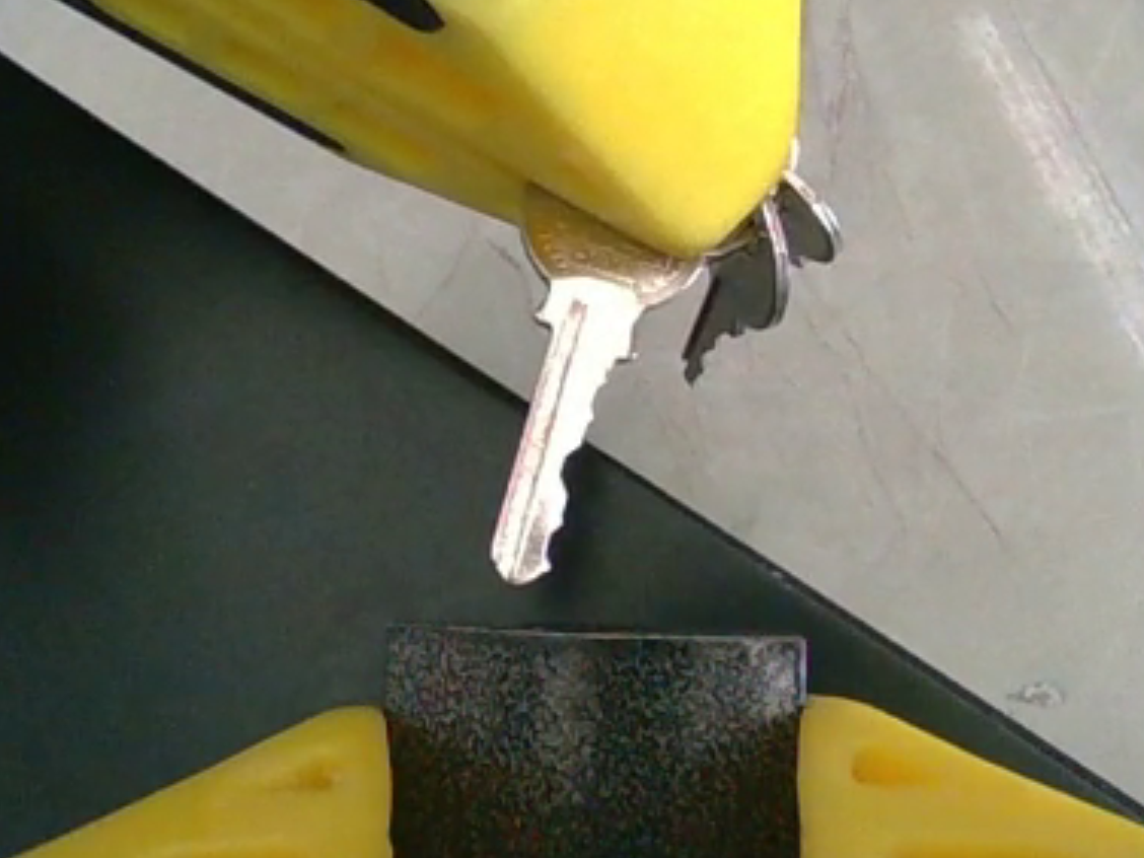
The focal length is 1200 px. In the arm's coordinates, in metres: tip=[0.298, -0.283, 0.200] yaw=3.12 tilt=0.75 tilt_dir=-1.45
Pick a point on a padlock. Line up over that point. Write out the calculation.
Padlock: pixel (594, 789)
Spot straight below the gripper: (598, 784)
Gap right in the picture: about 0.001 m
Gap up in the picture: about 0.000 m
Picture right, in the arm's axes = (cos(yaw), sin(yaw)) = (cos(3.12), sin(3.12)) = (-1.000, 0.022)
Picture up, in the arm's axes = (-sin(yaw), cos(yaw)) = (-0.022, -1.000)
Move = gap right * picture right + gap up * picture up = 0.001 * (-1.000, 0.022) + 0.000 * (-0.022, -1.000) = (-0.001, 0.000) m
New position = tip + move = (0.298, -0.283) + (-0.001, 0.000) = (0.297, -0.283) m
Distance to move = sqrt((-0.001)^2 + 0.000^2) = 0.001 m
Lined up to begin with (within 0.02 m)? 0.001 < 0.02, so yes
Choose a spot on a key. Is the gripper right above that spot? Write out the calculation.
Key: pixel (558, 415)
Spot straight below the gripper: (598, 784)
Gap right in the picture: about -0.002 m
Gap up in the picture: about 0.028 m
Picture right, in the arm's axes = (cos(yaw), sin(yaw)) = (cos(3.12), sin(3.12)) = (-1.000, 0.022)
Picture up, in the arm's axes = (-sin(yaw), cos(yaw)) = (-0.022, -1.000)
Move = gap right * picture right + gap up * picture up = -0.002 * (-1.000, 0.022) + 0.028 * (-0.022, -1.000) = (0.001, -0.028) m
New position = tip + move = (0.298, -0.283) + (0.001, -0.028) = (0.299, -0.311) m
Distance to move = sqrt(0.001^2 + (-0.028)^2) = 0.028 m
Lined up (within 0.02 m)? 0.028 >= 0.02, so no
